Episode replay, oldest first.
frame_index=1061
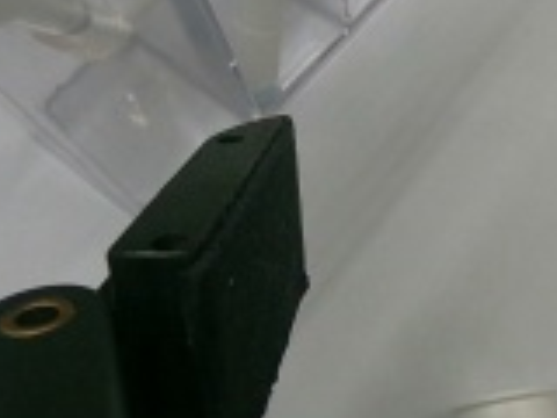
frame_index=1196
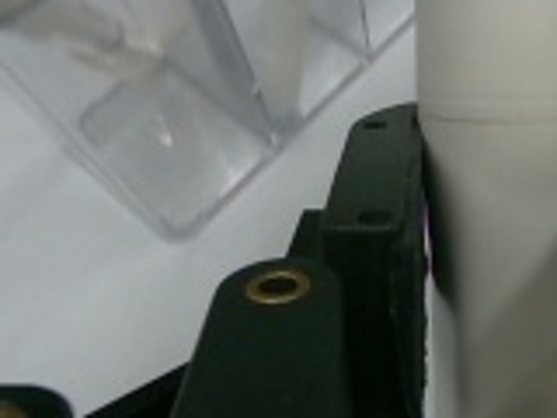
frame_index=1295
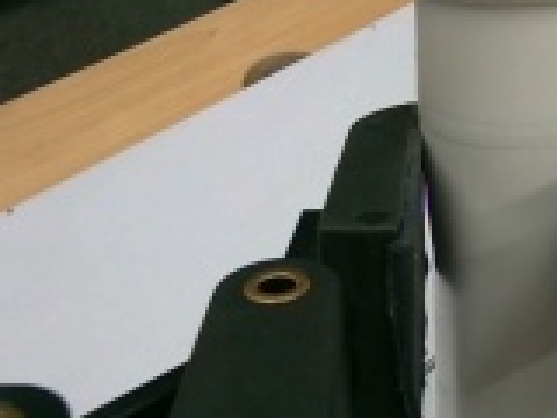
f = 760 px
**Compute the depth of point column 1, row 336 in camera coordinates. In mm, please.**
309 millimeters

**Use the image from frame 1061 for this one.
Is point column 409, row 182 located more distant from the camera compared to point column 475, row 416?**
yes

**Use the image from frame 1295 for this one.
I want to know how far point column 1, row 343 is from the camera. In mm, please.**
306 millimeters

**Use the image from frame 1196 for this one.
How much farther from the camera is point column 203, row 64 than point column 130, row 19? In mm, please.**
25 millimeters

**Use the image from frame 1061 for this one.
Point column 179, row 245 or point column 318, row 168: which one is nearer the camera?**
point column 179, row 245

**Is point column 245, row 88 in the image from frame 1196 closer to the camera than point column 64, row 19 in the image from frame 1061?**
no

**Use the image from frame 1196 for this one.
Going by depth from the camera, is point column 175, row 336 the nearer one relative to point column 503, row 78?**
no

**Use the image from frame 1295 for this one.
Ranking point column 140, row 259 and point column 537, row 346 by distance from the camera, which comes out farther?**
point column 140, row 259

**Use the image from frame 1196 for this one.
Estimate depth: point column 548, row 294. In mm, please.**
85 millimeters

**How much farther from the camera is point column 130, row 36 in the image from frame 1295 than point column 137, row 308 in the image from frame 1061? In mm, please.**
1482 millimeters

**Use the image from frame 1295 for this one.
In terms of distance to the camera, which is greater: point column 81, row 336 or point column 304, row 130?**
point column 304, row 130

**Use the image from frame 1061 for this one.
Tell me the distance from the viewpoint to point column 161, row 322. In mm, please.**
78 millimeters

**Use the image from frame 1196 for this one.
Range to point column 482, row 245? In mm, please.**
84 millimeters

